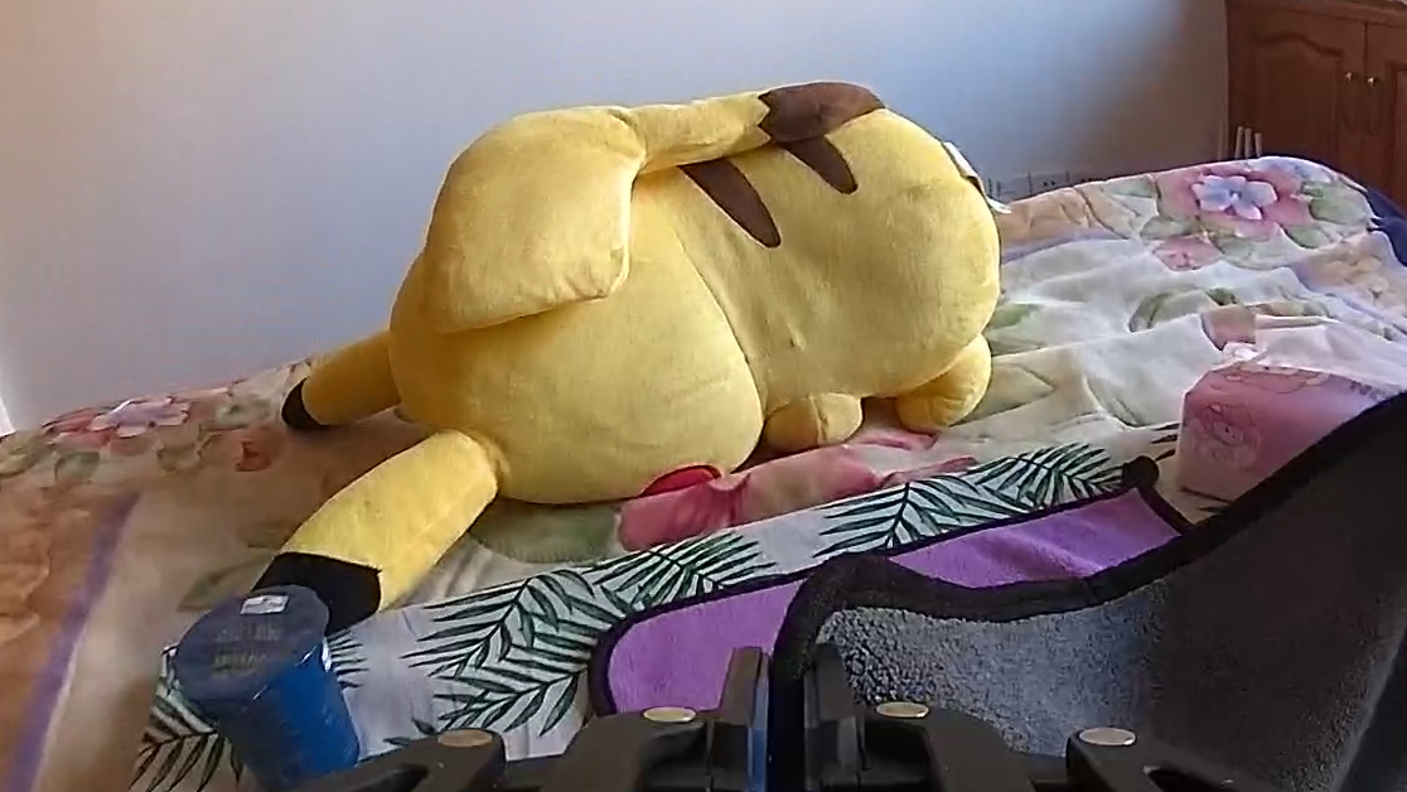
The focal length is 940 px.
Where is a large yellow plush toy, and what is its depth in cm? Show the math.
Location: (697, 323)
Opposite edges: (547, 110), (667, 488)
Size in the image = sqrt((667 - 547)^2 + (488 - 110)^2) = 397 px
Physical size ≈ 22.4 cm
Depth = focal length * physical size / size in the image = 940 * 22.4 / 397 = 53.0 cm
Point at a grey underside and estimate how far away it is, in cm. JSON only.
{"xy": [1227, 689], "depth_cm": 19.7}
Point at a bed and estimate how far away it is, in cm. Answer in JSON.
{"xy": [1058, 444], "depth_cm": 50.1}
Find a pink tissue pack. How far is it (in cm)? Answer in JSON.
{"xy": [1277, 424], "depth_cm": 40.6}
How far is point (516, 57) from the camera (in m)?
1.32
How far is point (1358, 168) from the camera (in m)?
1.40
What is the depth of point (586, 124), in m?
0.49
